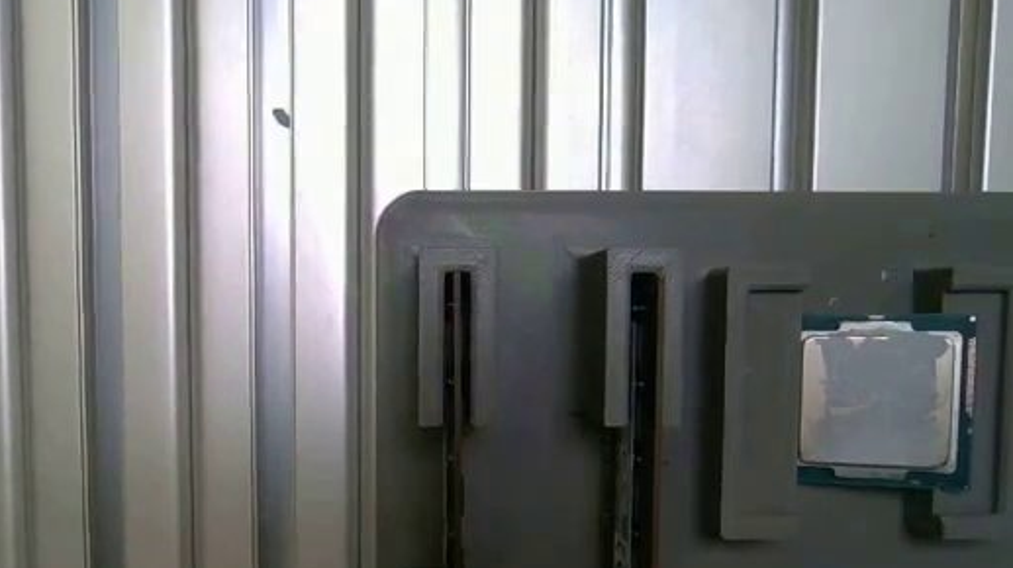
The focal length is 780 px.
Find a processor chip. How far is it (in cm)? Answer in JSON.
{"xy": [886, 380], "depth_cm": 16.1}
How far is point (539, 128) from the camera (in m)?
0.175
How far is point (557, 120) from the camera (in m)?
0.174
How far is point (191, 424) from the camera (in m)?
0.180
